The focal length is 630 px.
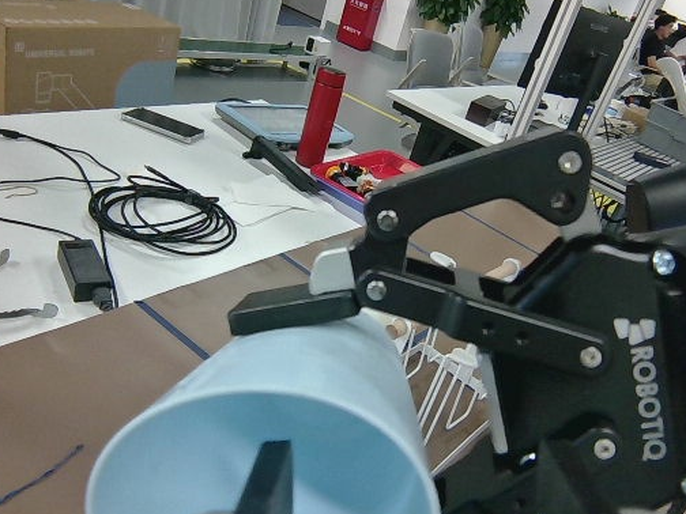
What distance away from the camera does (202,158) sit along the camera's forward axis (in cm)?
129.9

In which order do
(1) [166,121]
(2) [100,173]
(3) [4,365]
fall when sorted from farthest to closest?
(1) [166,121] > (2) [100,173] > (3) [4,365]

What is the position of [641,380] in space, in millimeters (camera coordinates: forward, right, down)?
(161, 78, 32)

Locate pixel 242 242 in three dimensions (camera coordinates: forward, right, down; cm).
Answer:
(106.4, -16.7, -2.4)

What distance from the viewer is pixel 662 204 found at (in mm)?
220

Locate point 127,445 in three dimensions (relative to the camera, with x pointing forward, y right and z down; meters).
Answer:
(0.158, -0.052, 0.046)

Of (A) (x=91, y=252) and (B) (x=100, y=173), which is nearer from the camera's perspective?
(A) (x=91, y=252)

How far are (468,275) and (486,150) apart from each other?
0.129 ft

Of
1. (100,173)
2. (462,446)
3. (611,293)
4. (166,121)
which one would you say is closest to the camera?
(611,293)

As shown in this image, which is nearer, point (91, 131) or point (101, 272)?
point (101, 272)

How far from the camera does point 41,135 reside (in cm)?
119.2

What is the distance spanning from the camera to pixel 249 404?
0.590 feet

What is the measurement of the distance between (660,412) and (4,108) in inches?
113.72

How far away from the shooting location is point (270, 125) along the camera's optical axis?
1.480 m

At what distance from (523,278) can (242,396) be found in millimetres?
84

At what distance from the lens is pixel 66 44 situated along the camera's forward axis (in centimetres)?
267.0

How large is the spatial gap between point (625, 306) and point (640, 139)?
7.884 ft

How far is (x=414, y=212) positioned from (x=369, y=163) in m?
1.316

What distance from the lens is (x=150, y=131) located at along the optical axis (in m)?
1.341

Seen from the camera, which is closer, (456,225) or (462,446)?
(462,446)

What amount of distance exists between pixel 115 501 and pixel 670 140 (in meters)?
2.466

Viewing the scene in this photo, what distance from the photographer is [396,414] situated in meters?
0.141

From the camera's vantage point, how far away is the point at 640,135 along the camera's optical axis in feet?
7.531
